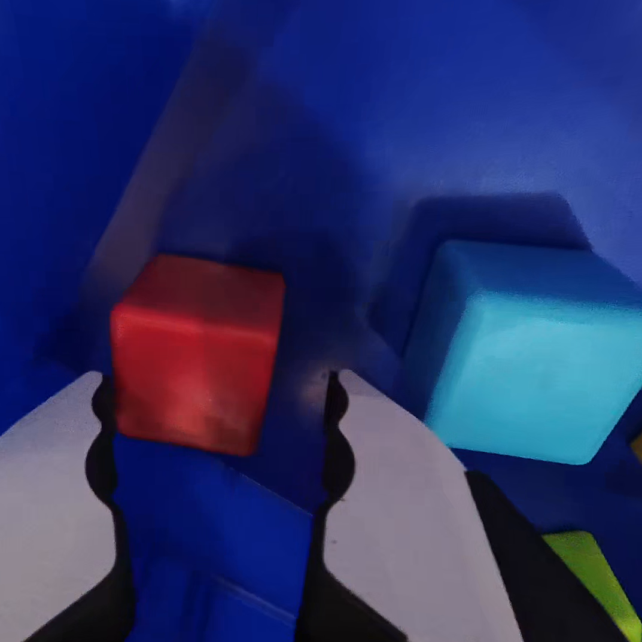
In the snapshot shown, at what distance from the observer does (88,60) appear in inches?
3.24

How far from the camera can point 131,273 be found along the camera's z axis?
14.8cm

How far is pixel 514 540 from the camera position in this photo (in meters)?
0.08

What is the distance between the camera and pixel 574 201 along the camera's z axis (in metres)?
0.15

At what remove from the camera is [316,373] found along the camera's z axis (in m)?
0.17

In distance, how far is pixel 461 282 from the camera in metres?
0.12

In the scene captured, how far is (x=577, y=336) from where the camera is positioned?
0.11 meters

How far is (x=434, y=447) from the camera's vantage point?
0.10 metres
